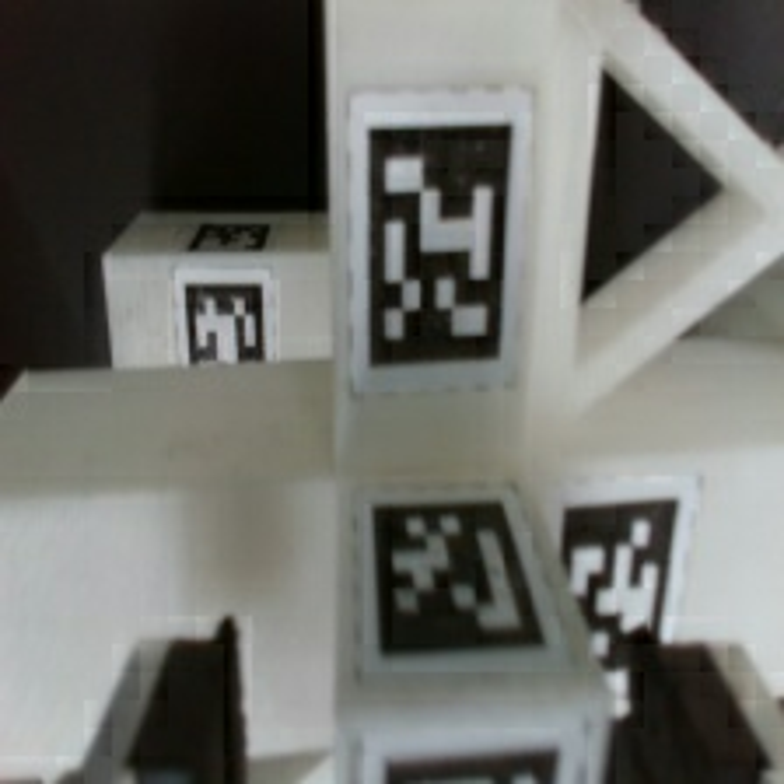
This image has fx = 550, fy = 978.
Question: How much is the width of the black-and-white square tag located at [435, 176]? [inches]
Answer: About 0.9 inches across.

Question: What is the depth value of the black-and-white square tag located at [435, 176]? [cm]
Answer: Its depth is about 7.6 centimeters.

